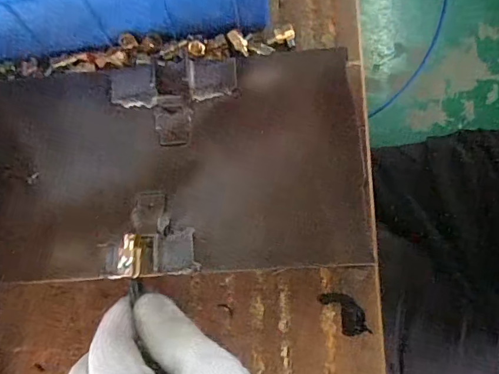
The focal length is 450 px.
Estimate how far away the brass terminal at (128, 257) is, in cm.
26.0
